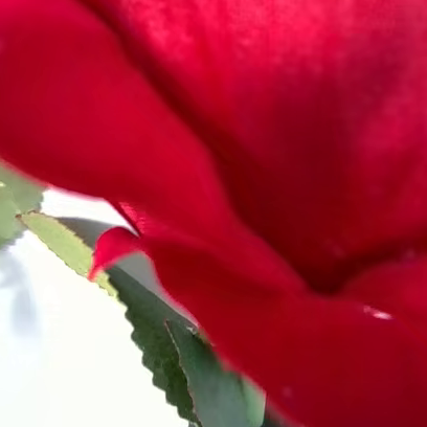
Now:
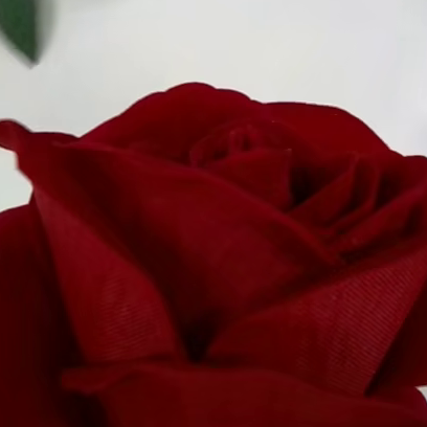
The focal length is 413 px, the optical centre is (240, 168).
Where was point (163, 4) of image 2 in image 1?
out of view
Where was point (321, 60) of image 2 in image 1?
out of view
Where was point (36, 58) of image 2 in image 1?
out of view
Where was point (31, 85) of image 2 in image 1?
out of view
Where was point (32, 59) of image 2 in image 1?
out of view
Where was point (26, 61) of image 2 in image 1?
out of view
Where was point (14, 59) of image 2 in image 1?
out of view
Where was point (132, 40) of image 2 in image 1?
out of view
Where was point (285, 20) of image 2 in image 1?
out of view
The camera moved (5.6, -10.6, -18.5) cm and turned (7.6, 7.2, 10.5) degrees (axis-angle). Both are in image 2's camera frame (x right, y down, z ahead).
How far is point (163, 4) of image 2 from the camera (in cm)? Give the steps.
Match in image 1: out of view, so can't triangulate
Depth by eye ≈ 25.7 cm
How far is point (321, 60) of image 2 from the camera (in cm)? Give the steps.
Match in image 1: out of view, so can't triangulate
Depth by eye ≈ 26.3 cm
